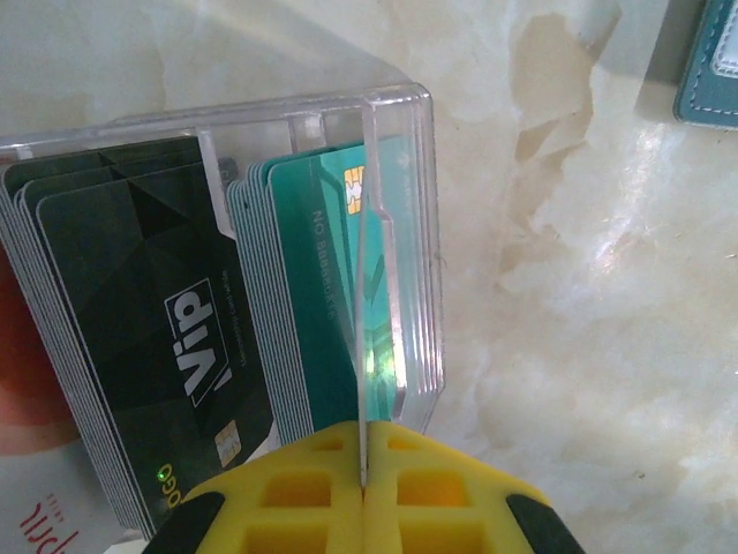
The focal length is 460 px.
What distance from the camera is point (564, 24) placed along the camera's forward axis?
0.411 ft

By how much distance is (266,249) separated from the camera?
97 mm

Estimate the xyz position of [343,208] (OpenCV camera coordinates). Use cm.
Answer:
(-0.4, -1.7, 10.8)

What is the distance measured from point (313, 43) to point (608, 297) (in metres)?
0.126

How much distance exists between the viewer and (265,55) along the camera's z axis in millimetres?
130

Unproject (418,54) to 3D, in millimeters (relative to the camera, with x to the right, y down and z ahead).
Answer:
(16, -65, 129)

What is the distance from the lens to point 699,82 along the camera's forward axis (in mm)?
121

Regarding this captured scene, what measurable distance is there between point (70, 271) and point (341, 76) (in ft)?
0.292

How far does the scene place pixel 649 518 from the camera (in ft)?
0.628

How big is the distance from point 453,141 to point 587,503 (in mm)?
160

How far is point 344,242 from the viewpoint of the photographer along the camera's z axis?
110mm

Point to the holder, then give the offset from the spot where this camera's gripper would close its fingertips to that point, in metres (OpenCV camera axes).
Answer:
[716,68], offset (0.094, -0.091, 0.026)

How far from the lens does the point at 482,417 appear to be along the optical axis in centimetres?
17.4

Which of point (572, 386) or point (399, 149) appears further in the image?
point (572, 386)

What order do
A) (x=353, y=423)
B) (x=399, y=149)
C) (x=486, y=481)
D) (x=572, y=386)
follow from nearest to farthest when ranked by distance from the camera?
(x=486, y=481), (x=353, y=423), (x=399, y=149), (x=572, y=386)

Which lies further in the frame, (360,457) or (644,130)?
(644,130)

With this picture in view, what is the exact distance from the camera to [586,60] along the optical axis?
12.8cm

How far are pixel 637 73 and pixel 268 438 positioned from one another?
0.154m
